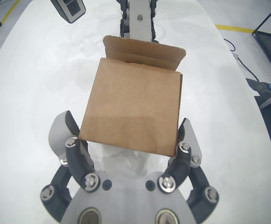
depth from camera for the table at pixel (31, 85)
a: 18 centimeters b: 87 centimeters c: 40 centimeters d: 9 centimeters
a

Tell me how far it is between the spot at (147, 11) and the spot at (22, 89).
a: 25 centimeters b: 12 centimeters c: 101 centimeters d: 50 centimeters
a

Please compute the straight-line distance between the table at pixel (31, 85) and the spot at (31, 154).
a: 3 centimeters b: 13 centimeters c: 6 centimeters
b

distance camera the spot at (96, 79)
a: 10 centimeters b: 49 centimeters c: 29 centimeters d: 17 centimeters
a

